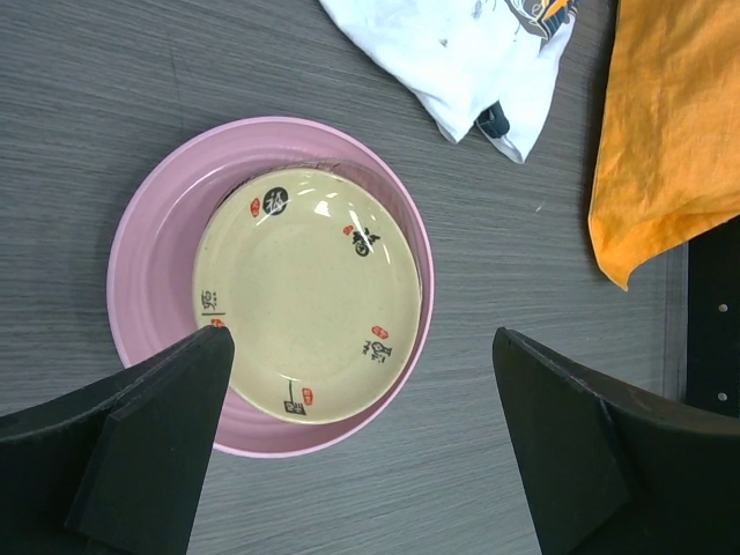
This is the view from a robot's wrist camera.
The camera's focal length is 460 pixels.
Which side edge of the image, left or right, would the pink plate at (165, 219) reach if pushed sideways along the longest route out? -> right
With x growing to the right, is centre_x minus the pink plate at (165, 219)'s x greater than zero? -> yes
